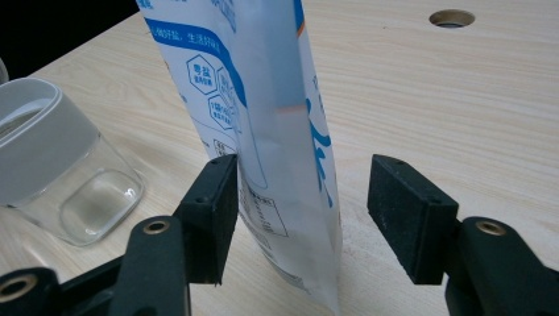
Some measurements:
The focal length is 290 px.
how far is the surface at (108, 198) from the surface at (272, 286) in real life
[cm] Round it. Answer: 14 centimetres.
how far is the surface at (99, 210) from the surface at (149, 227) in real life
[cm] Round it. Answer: 18 centimetres.
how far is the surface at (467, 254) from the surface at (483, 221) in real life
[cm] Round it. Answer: 1 centimetre.
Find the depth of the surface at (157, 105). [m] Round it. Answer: 0.33 metres.
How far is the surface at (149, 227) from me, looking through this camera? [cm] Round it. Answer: 7 centimetres.
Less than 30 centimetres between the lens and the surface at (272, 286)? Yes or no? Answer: Yes.
